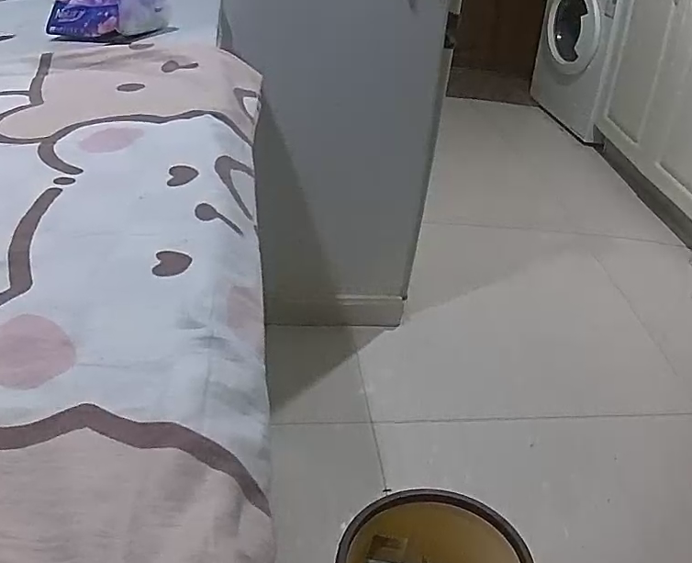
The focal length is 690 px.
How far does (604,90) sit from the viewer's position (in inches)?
102.54

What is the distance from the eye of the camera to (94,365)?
0.27 m

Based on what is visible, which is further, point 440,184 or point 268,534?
point 440,184

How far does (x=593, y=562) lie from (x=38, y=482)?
43.18 inches

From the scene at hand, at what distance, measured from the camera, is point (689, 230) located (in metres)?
2.11

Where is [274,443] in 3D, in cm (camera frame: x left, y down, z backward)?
(13.0, 29.5, -123.0)

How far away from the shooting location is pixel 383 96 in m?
1.27

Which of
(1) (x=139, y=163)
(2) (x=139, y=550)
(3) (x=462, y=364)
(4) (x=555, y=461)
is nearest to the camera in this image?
(2) (x=139, y=550)

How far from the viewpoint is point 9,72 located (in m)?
0.60

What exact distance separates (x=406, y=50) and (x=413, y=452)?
2.458ft

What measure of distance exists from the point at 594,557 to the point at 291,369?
703 millimetres

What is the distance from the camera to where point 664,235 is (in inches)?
85.92

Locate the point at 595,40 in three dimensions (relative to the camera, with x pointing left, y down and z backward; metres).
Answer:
(-1.021, -1.038, -2.608)

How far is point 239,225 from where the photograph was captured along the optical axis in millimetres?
392

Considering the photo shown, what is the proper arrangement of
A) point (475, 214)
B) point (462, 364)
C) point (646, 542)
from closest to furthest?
point (646, 542), point (462, 364), point (475, 214)

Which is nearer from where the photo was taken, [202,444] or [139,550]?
[139,550]

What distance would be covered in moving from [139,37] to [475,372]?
1011 millimetres

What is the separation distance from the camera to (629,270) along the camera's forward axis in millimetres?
1942

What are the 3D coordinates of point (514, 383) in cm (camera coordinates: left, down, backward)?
(-36.5, 21.1, -144.6)

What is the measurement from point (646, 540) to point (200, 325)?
1.13 m

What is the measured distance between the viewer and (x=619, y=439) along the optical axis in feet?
4.39

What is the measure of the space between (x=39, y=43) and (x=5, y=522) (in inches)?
27.29

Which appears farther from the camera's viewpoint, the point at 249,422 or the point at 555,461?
the point at 555,461
